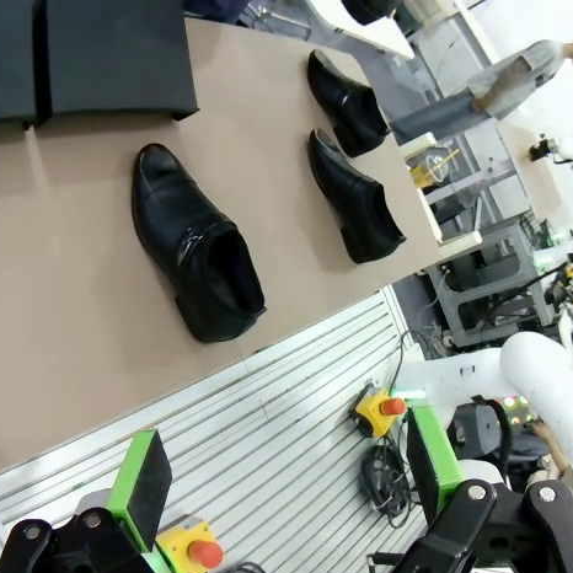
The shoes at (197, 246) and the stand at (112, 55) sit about 27.0 centimeters from each other.
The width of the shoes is 10.5 centimeters.
